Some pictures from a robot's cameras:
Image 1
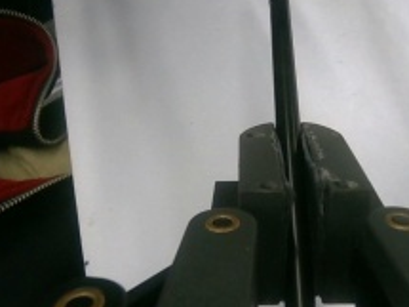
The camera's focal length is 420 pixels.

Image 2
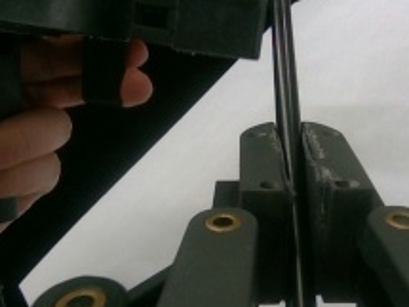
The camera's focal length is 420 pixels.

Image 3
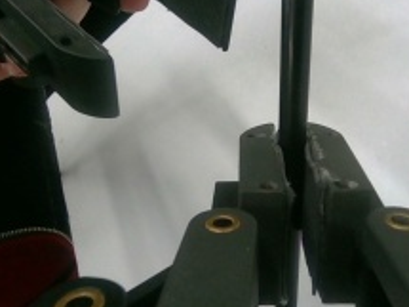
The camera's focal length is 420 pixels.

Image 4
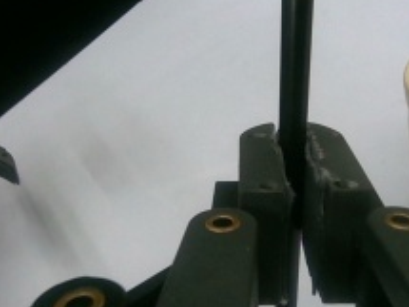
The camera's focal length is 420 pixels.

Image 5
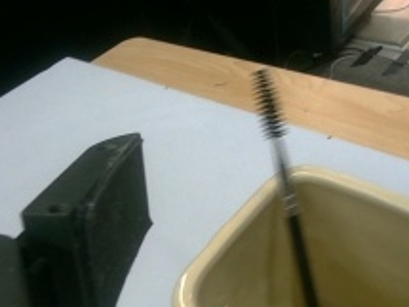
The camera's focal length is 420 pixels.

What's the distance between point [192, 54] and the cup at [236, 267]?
17 in.
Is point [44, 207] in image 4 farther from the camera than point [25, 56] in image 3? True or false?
True.
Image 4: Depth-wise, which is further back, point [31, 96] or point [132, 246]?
Point [31, 96].
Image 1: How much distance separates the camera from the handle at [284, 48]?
5 in.
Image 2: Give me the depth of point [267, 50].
20 in.
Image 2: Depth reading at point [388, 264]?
2 in.
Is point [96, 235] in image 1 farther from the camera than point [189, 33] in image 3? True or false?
False.
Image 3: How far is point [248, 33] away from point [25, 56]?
8 in.
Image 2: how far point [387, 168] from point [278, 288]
6 in.
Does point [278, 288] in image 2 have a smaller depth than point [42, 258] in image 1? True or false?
True.
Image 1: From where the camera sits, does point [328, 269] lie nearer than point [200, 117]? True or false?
True.
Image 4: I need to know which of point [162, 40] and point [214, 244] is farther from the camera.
Point [162, 40].
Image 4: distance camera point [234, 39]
16 in.
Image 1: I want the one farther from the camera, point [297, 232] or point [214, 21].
Point [214, 21].
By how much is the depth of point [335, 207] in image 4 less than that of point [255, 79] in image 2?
15 in.
